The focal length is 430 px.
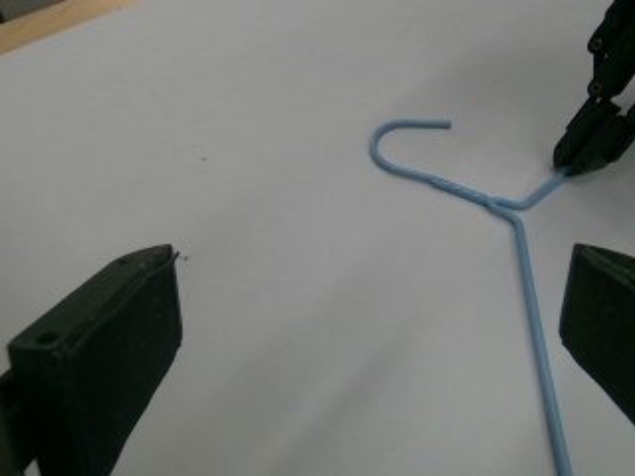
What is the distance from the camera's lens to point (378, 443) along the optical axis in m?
0.172

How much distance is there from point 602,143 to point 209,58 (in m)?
0.272

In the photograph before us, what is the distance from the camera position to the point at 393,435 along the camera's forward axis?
17.4 cm

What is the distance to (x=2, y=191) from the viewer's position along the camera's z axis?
10.06 inches

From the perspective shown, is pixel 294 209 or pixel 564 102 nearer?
pixel 294 209

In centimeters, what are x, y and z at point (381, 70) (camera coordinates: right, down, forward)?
(4.8, -12.4, 31.8)

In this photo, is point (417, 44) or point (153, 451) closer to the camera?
point (153, 451)

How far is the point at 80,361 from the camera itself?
0.061m

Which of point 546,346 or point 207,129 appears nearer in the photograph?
point 546,346

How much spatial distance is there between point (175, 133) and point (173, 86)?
0.052 meters

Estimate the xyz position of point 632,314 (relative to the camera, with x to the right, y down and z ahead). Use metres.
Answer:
(0.055, 0.013, 0.074)

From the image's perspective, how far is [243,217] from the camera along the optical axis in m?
0.241

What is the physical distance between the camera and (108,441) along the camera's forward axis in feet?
0.220

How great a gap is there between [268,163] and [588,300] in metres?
0.207

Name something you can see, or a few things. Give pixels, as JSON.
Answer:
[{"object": "hanger", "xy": [530, 298]}]

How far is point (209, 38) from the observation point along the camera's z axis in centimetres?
34.7

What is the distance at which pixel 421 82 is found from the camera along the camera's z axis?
0.309m

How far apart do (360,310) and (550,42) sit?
0.927 feet
